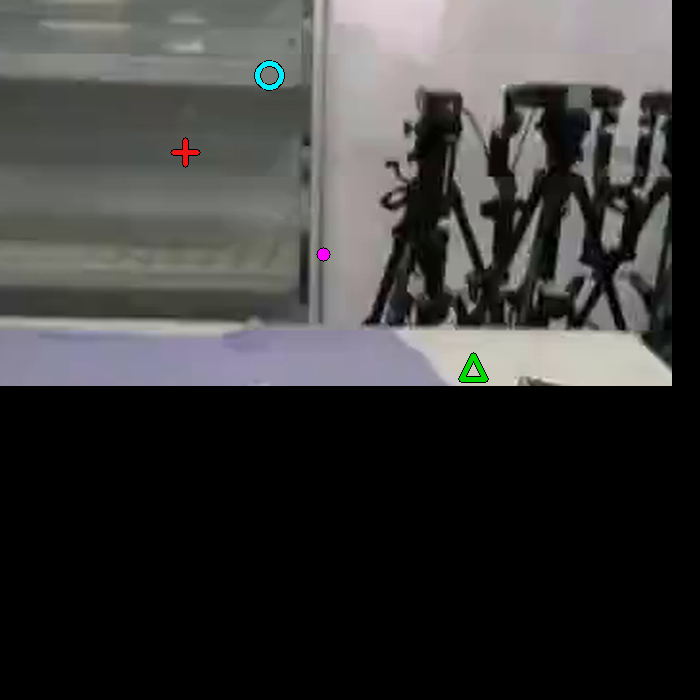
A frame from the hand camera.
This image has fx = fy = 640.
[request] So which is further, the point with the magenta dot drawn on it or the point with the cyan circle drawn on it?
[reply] the point with the magenta dot drawn on it
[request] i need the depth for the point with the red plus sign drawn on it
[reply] 1.51 m
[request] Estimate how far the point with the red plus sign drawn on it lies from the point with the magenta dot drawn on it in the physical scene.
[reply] 0.40 m
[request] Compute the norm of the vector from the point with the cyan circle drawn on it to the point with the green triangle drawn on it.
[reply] 0.65 m
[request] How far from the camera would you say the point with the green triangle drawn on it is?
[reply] 0.67 m
